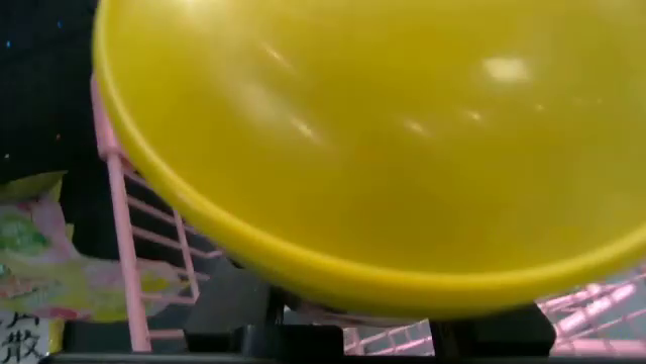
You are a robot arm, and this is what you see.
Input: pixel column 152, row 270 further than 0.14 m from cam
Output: Yes.
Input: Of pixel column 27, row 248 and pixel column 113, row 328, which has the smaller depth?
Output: Should be pixel column 27, row 248.
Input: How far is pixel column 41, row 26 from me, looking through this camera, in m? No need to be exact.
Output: That's 0.30 m.
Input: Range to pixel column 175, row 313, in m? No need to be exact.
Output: Its depth is about 0.38 m.
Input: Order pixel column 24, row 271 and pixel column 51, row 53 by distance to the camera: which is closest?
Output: Going with pixel column 24, row 271.
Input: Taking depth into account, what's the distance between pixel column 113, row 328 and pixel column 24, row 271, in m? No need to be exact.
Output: 0.17 m
